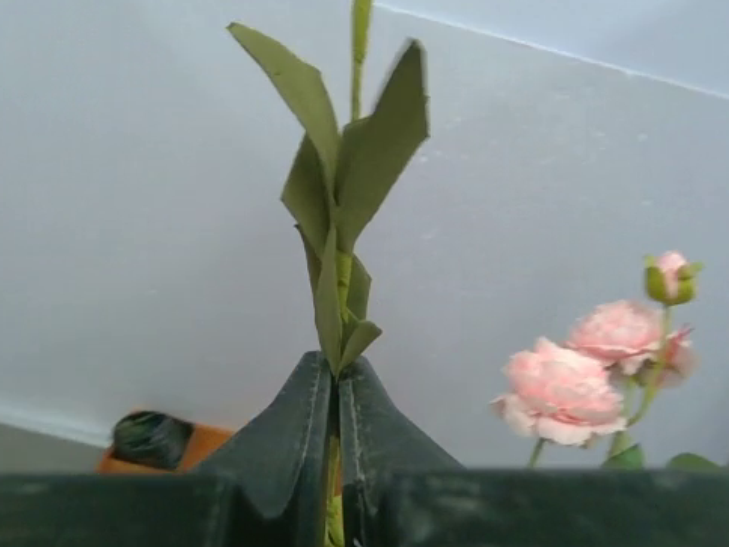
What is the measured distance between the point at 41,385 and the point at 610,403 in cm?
69.8

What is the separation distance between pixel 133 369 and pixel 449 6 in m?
0.54

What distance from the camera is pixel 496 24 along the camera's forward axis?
1.846ft

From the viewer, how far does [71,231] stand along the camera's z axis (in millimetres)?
696

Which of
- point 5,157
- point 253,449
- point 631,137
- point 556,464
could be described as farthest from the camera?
point 556,464

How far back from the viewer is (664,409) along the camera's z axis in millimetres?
743

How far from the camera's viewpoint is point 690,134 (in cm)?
59.1

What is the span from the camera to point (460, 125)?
60.6 cm

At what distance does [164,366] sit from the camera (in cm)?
77.6

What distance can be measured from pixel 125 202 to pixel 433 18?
0.36m

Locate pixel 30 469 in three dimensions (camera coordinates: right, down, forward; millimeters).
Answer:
(-399, 234, 757)

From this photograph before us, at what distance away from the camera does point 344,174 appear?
0.12 meters

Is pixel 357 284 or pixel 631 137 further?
pixel 631 137

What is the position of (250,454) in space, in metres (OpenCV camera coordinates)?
(-0.015, 0.024, 0.086)

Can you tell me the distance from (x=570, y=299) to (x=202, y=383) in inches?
17.16

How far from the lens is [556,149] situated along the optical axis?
0.61 meters

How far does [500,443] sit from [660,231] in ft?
1.03

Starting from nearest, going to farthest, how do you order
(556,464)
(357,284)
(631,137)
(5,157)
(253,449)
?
1. (253,449)
2. (357,284)
3. (631,137)
4. (5,157)
5. (556,464)

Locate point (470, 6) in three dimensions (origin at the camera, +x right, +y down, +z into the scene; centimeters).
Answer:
(8.9, -22.5, 55.7)

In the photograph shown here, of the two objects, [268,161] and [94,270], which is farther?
[94,270]

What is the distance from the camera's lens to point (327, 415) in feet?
0.35

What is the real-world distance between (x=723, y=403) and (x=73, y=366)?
2.501 ft

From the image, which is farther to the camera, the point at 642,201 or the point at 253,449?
the point at 642,201
